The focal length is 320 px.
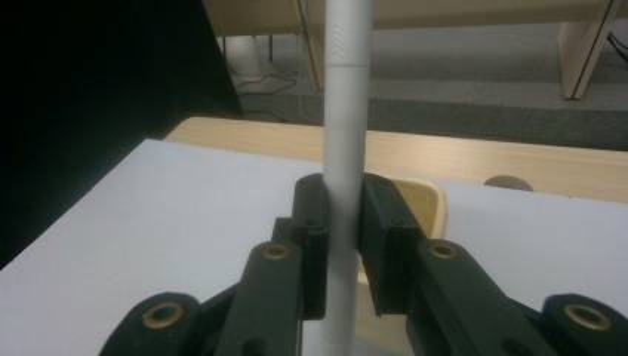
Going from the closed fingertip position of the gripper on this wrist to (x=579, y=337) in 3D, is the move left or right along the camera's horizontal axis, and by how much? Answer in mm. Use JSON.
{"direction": "right", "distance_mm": 33}

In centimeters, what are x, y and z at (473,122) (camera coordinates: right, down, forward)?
(73.5, -25.6, 147.7)

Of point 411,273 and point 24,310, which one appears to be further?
point 24,310

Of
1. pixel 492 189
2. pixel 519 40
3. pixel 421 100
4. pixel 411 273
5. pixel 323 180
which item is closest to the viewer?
pixel 411 273

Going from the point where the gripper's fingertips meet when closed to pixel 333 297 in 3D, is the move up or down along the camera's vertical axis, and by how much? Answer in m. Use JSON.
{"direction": "down", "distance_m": 0.031}

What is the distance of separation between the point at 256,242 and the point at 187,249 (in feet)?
0.271

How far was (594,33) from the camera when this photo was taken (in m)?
1.194

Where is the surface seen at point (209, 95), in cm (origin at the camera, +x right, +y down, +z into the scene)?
(-47.2, -37.4, 145.9)

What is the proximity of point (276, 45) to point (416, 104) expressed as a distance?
136.5cm

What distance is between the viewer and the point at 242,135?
0.536m

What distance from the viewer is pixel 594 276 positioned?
0.832 ft

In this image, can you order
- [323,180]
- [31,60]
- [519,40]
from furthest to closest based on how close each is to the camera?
[519,40]
[31,60]
[323,180]

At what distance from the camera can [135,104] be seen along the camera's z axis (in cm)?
121.6

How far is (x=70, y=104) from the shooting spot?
971 millimetres

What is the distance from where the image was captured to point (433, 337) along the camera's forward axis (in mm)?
65

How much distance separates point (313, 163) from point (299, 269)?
358 millimetres

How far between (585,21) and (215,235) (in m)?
1.564

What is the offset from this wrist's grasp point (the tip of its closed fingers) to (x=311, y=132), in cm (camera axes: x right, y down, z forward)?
(-1.2, -7.7, 39.0)

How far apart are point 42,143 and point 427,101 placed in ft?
4.996

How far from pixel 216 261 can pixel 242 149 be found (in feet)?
0.706

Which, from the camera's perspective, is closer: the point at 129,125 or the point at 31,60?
the point at 31,60

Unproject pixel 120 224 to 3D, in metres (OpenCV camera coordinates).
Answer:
(-0.249, 0.060, 0.413)

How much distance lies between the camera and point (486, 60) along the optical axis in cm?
176.6

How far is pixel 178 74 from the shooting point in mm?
1371

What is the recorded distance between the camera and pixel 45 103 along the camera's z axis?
898 mm

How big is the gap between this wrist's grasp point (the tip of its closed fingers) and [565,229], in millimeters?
280

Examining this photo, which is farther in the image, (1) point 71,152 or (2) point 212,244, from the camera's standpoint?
(1) point 71,152
